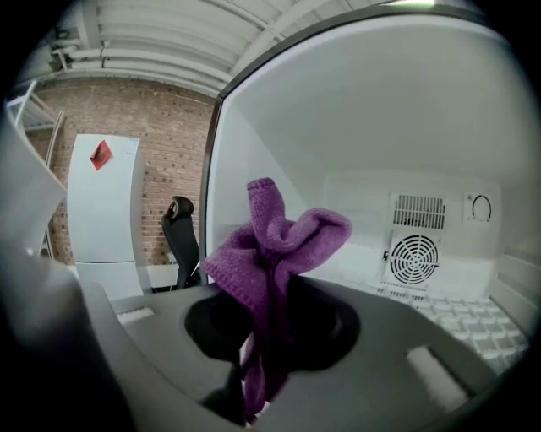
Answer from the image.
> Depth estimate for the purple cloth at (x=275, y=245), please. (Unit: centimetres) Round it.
Depth: 8 cm.
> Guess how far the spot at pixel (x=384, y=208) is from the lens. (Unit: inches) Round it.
The depth is 6 in.
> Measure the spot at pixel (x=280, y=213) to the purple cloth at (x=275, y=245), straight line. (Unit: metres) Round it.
Just about 0.02 m.
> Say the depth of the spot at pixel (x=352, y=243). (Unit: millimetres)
185 mm, roughly.
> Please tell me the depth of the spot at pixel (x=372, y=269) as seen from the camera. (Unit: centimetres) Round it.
It's roughly 16 cm from the lens.
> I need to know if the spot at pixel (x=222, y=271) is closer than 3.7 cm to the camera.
No.
